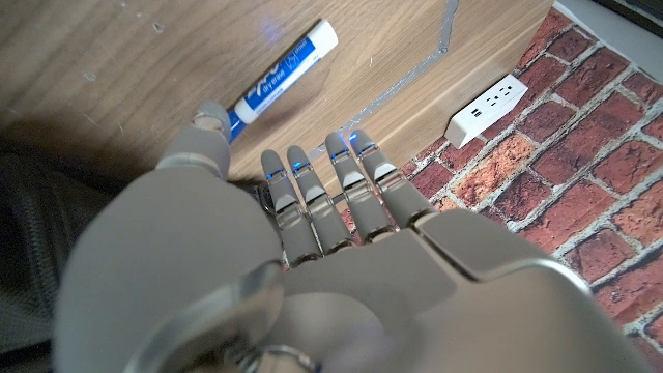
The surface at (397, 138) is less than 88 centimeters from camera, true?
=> Yep
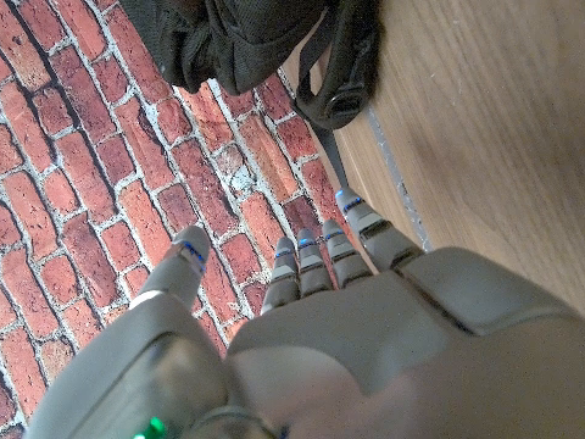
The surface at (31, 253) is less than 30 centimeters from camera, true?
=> Nope
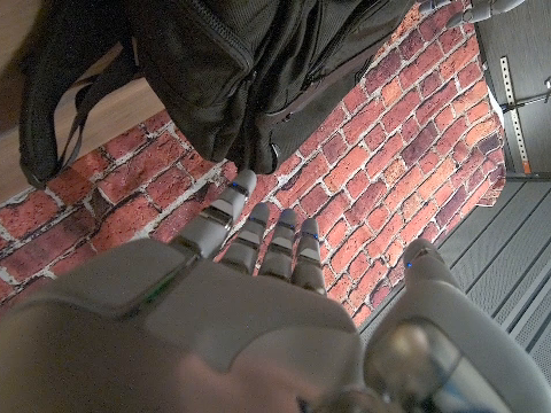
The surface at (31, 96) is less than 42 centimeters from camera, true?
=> Yep
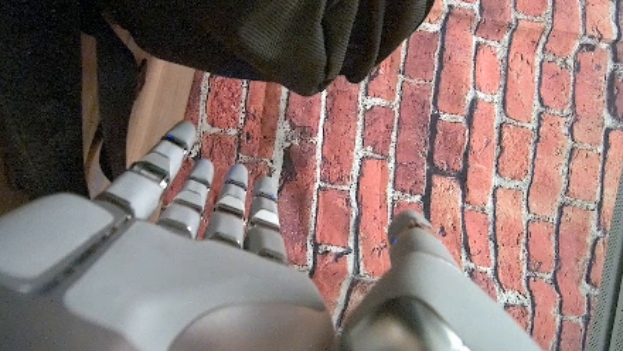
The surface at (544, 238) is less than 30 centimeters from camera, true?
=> Nope
